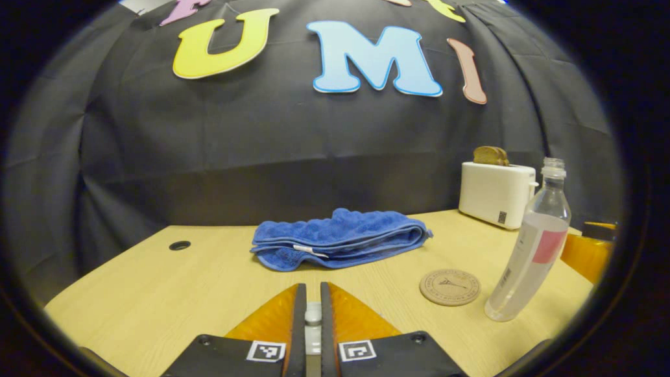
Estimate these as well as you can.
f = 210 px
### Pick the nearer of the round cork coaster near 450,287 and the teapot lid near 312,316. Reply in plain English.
In this photo, of the round cork coaster near 450,287 and the teapot lid near 312,316, the one closer to the camera is the teapot lid.

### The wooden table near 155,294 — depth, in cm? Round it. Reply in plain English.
The distance between the lens and the wooden table near 155,294 is 19 cm.

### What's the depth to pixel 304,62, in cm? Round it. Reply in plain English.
Along the camera's viewing axis, pixel 304,62 is 47 cm out.

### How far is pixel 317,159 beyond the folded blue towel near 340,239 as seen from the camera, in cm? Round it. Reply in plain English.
Measured from the camera, pixel 317,159 sits behind the folded blue towel near 340,239 by 13 cm.

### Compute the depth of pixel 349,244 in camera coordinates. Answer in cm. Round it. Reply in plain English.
The camera depth at pixel 349,244 is 36 cm.

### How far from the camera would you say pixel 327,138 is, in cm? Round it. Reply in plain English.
Pixel 327,138 has a depth from the camera of 51 cm.

